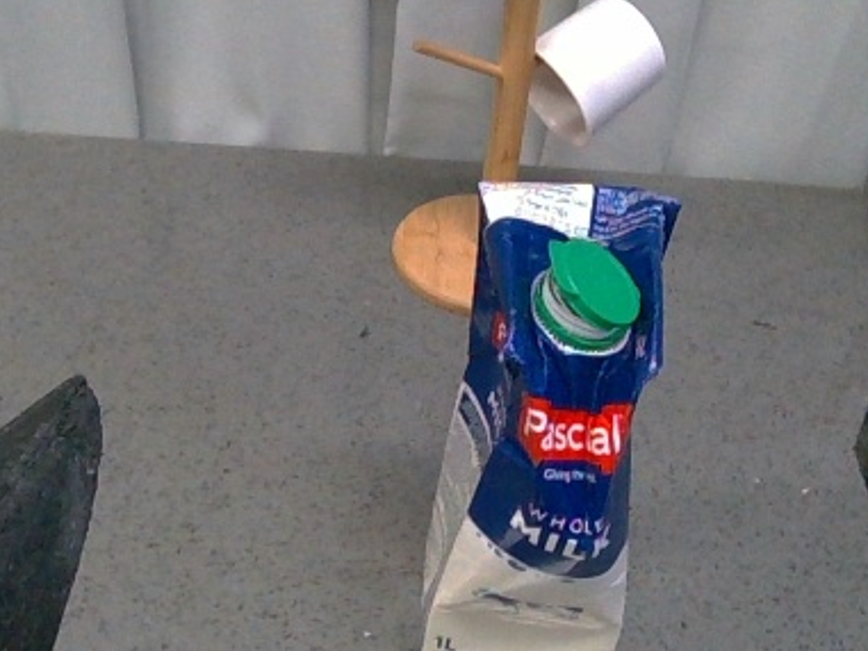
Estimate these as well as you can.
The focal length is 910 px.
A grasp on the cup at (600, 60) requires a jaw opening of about 8.6 cm.
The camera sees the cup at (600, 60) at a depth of 52.5 cm.
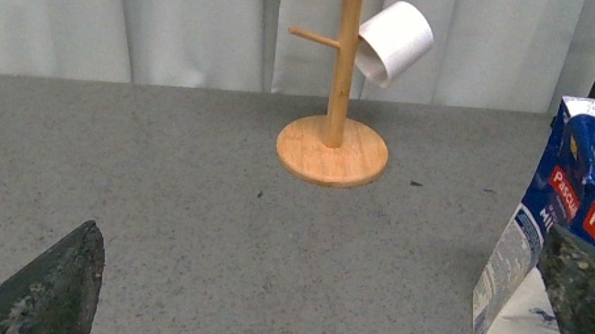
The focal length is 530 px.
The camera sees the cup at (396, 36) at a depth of 52.7 cm.
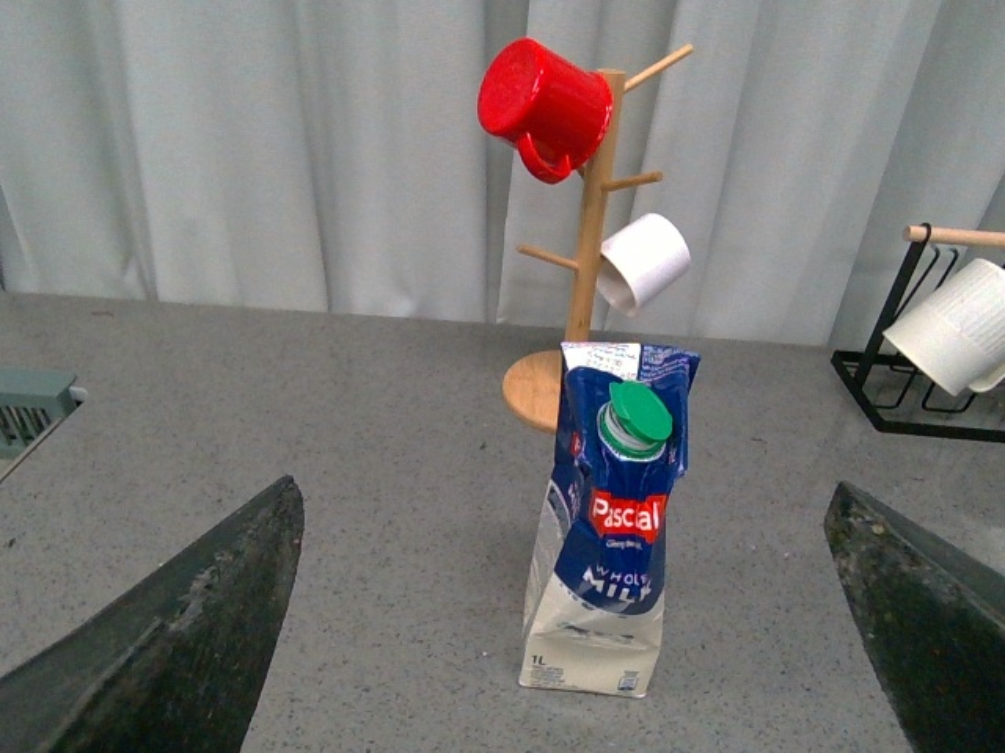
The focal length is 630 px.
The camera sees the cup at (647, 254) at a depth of 52.6 cm.
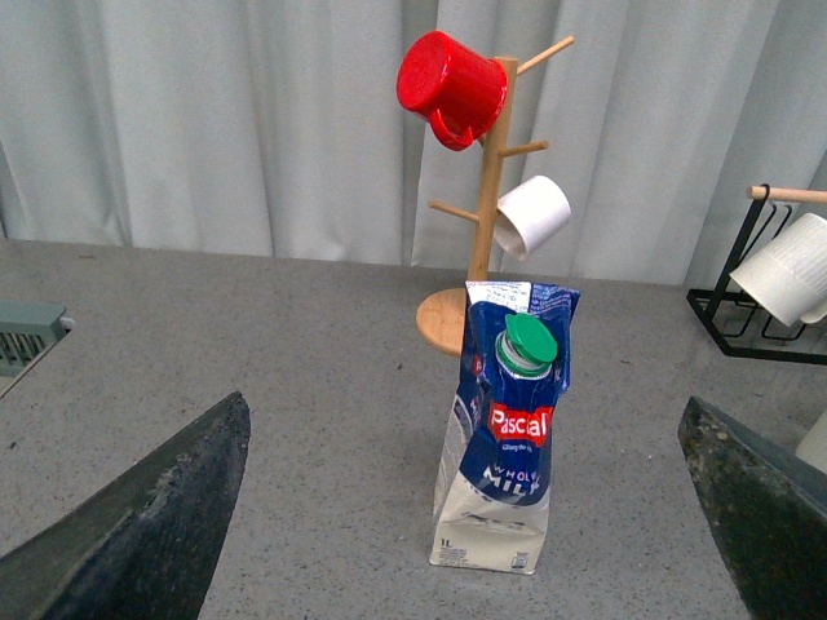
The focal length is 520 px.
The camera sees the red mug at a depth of 40.7 cm.
